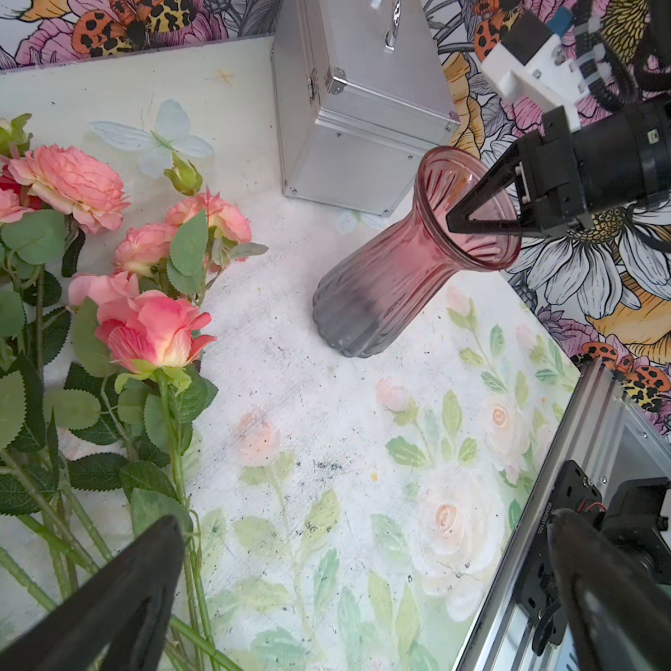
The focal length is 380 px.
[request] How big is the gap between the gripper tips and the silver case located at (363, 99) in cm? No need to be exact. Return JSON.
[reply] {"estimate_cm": 38}
